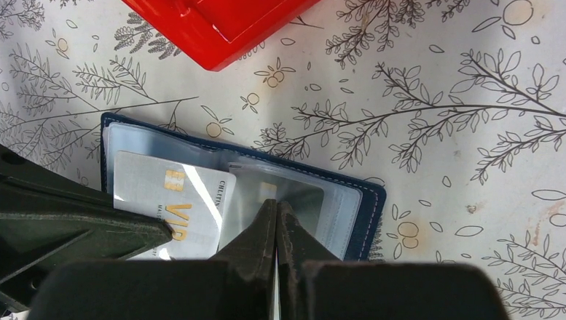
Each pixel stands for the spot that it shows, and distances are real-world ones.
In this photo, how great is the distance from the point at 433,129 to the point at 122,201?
0.481 feet

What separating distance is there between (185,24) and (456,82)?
0.345 feet

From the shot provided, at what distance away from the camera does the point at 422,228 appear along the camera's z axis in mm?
142

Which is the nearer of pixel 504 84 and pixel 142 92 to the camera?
pixel 504 84

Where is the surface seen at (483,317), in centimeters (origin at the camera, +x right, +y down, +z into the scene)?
(1.9, 1.5, 2.9)

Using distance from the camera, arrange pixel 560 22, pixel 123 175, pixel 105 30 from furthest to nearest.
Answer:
pixel 105 30 > pixel 123 175 > pixel 560 22

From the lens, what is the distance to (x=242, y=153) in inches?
6.35

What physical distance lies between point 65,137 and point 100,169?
31 mm

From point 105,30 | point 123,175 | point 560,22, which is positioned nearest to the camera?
point 560,22

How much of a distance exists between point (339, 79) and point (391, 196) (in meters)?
0.057

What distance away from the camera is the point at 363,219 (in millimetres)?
149

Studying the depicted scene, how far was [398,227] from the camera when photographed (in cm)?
14.5

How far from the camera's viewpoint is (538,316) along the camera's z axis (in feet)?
0.442

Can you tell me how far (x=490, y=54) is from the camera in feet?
0.394

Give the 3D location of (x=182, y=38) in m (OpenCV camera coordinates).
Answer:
(-0.036, -0.044, 0.114)

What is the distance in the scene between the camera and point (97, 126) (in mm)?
188

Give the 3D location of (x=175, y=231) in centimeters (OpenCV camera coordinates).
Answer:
(-5.6, 3.7, 16.2)

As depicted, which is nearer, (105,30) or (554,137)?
(554,137)

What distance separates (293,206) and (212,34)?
8.4cm

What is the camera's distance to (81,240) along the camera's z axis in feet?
0.496

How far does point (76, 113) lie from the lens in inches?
7.53

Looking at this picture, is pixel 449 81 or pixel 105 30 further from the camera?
pixel 105 30
